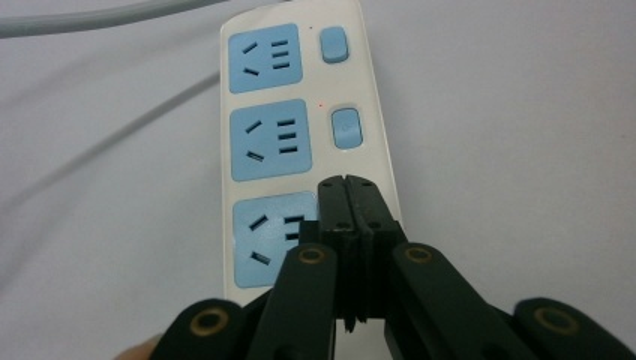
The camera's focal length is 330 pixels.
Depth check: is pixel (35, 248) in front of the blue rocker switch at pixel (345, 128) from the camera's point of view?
no
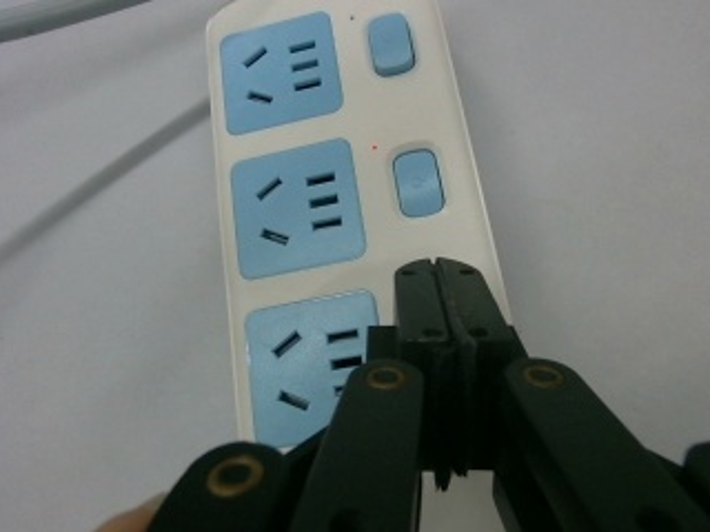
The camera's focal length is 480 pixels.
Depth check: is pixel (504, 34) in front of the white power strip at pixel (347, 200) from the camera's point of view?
no
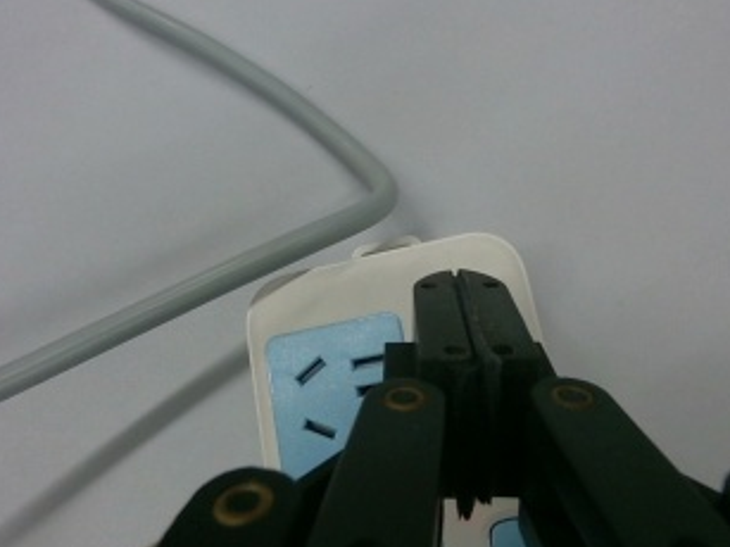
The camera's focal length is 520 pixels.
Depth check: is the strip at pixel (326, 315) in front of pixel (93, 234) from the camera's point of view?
yes
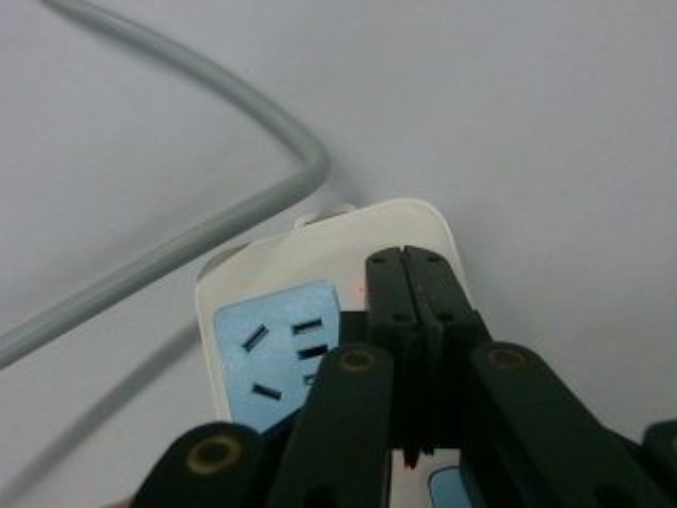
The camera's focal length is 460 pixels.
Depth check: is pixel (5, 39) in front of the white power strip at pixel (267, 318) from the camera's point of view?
no
